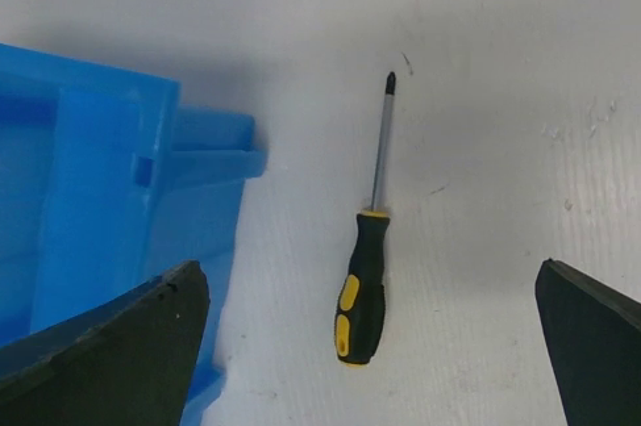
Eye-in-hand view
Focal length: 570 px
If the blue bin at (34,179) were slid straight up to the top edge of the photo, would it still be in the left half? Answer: yes
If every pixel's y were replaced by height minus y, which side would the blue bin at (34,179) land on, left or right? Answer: left
